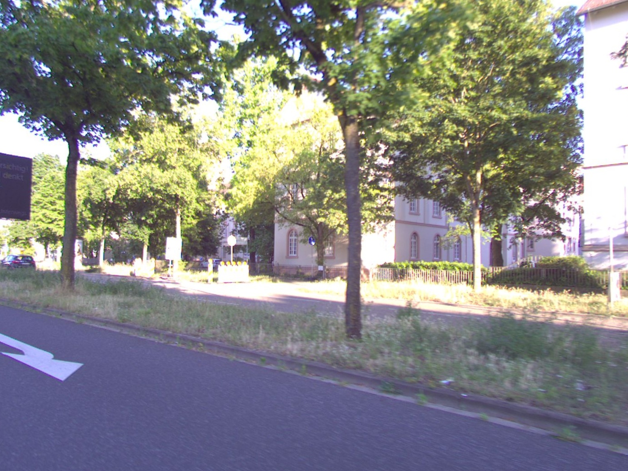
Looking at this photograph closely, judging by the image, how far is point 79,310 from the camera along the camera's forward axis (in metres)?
10.2

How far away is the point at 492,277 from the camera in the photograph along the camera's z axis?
22136mm

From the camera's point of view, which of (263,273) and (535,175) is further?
(263,273)

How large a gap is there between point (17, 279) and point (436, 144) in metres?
16.4

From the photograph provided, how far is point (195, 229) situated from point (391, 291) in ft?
111

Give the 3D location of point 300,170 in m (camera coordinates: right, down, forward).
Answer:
(-0.96, -4.38, 31.53)

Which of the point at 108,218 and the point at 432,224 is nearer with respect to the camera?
the point at 432,224

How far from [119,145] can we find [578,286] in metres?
31.4

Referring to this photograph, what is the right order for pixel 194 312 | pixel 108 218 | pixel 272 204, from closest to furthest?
pixel 194 312
pixel 272 204
pixel 108 218

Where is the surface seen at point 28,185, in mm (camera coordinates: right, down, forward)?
(-12522, -2143, 19556)

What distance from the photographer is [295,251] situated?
3829 cm

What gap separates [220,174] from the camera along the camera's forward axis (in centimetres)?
3704

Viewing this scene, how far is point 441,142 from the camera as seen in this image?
16628 millimetres

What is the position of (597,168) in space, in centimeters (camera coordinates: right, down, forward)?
(1386, -320, 2281)

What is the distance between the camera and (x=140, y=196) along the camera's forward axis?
3828cm

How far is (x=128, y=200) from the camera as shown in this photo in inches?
1601

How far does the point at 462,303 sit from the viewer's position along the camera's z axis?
16.7 metres

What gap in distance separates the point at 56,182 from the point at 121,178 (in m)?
28.7

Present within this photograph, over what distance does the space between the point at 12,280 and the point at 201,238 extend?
3326cm

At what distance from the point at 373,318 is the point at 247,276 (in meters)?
18.3

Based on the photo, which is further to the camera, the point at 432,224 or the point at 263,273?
the point at 432,224

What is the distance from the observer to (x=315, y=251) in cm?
3516

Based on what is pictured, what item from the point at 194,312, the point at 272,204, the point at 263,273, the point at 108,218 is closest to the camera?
the point at 194,312
